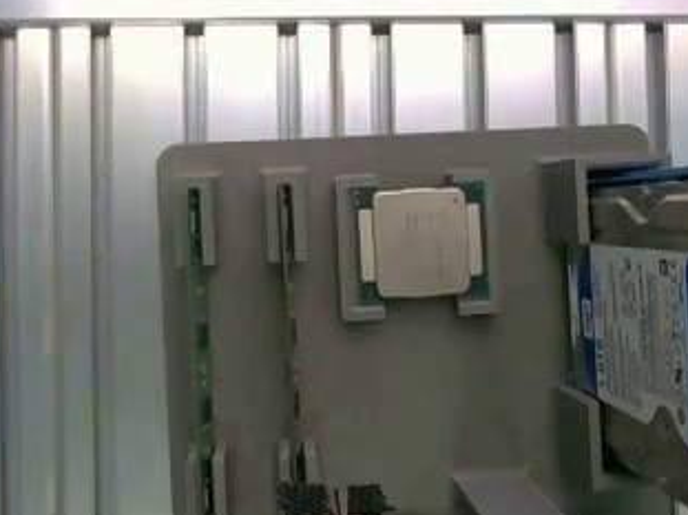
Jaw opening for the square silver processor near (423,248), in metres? Around 0.038 m
